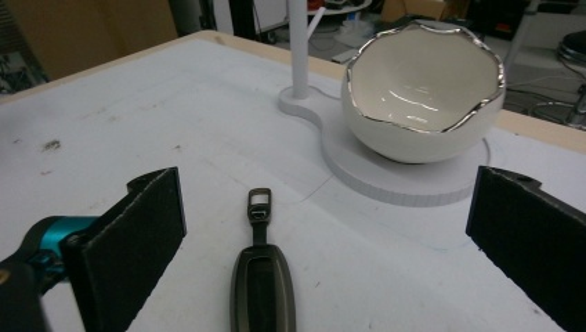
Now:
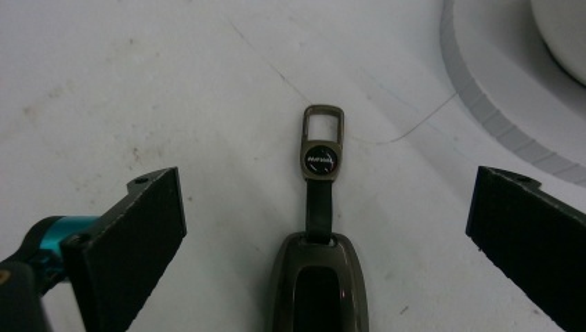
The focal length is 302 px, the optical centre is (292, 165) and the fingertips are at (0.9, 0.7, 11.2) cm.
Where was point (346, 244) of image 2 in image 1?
[275, 247]
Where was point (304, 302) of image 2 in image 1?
[254, 278]
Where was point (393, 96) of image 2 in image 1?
[298, 180]
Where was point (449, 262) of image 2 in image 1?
[342, 255]
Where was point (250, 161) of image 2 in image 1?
[219, 223]
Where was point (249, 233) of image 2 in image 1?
[219, 259]
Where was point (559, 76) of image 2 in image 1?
[380, 159]
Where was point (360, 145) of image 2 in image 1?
[282, 206]
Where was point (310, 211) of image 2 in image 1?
[254, 237]
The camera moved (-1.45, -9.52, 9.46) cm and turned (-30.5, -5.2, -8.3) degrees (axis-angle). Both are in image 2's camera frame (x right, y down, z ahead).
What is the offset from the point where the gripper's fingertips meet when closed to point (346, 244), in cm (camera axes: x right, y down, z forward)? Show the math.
Same point in image 1: (275, 247)
Lens distortion: small
Without the rotation = (275, 247) rotated by (30.5, 5.2, 8.3) degrees = (303, 81)
Parallax in y = 81 - 244 = -163 px
Pixels from centre = 81 - 165 = -84 px
Depth = (focal length × move down - pixels from centre × move ahead) / parallax = (302 × (-9.52) - (-84) × 9.46) / (-163) = (-2875.04 - (-794.64)) / (-163) = -2080.4 / (-163) = 12.8 cm
Right of the camera = (x - centre x) × depth / focal length = (346 - 292) × 12.8 / 302 = 2.3 cm
Down from the camera = (y - centre y) × depth / focal length = (244 - 165) × 12.8 / 302 = 3.3 cm
From the fingertips = (right, down, depth) - fingertips = (2.3, 3.3, 12.8) - (0.9, 0.7, 11.2) = (1.4, 2.6, 1.6) cm
Would closing now pinch that exact spot? no
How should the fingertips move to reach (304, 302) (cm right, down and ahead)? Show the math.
Same point in image 1: (254, 278)
Lens distortion: small
Without the rotation = (254, 278) rotated by (30.5, 5.2, 8.3) degrees = (280, 108)
Parallax in y = 108 - 302 = -194 px
Pixels from centre = 108 - 165 = -57 px
Depth = (focal length × move down - pixels from centre × move ahead) / parallax = (302 × (-9.52) - (-57) × 9.46) / (-194) = (-2875.04 - (-539.22)) / (-194) = -2335.82 / (-194) = 12.0 cm
Right of the camera = (x - centre x) × depth / focal length = (304 - 292) × 12.0 / 302 = 0.5 cm
Down from the camera = (y - centre y) × depth / focal length = (302 - 165) × 12.0 / 302 = 5.4 cm
From the fingertips = (right, down, depth) - fingertips = (0.5, 5.4, 12.0) - (0.9, 0.7, 11.2) = (-0.4, 4.7, 0.8) cm
Would closing now pinch that exact spot? no
